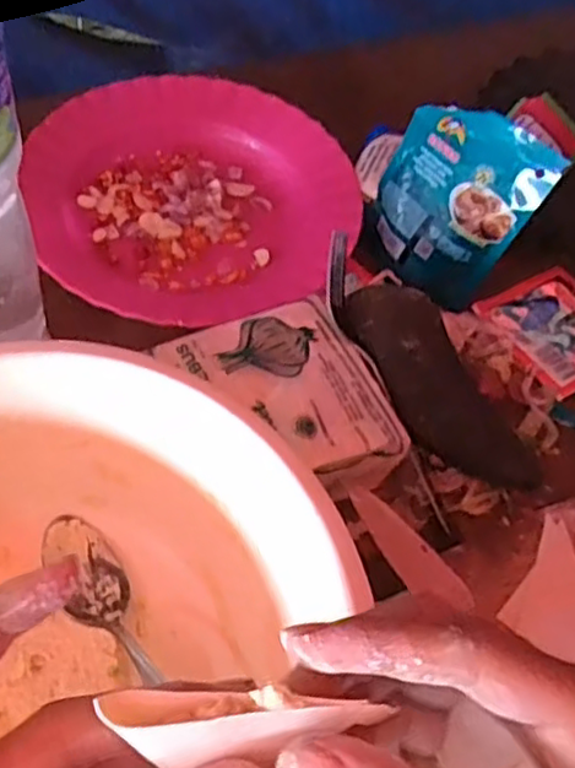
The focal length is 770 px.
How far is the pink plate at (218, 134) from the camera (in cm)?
50.4
